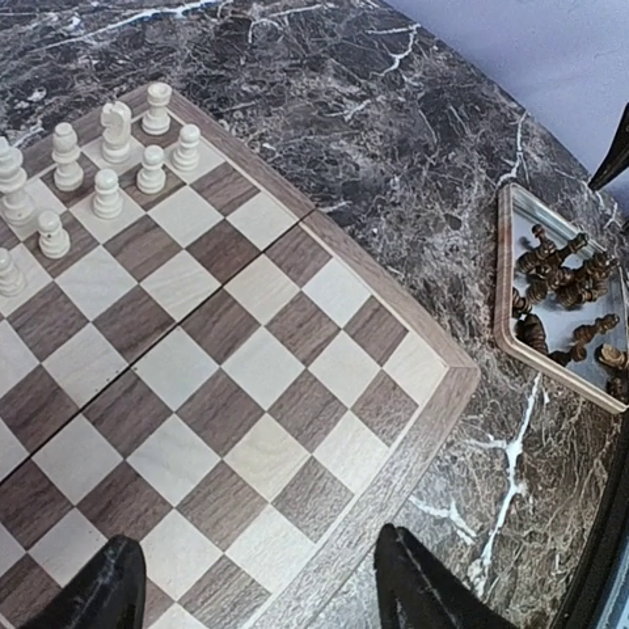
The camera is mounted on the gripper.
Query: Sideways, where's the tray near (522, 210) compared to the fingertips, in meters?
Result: That's 0.246 meters right.
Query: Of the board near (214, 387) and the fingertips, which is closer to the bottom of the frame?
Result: The fingertips are closer to the bottom edge than the board near (214, 387).
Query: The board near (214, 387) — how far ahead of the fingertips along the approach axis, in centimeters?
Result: 11.1 centimeters ahead.
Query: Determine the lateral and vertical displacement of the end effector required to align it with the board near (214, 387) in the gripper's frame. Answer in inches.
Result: It's 0.8 inches left and 1.0 inches down.
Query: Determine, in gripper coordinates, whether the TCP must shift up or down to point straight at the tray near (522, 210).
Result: Move up.
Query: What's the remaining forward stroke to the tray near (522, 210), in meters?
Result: It's 0.303 meters.
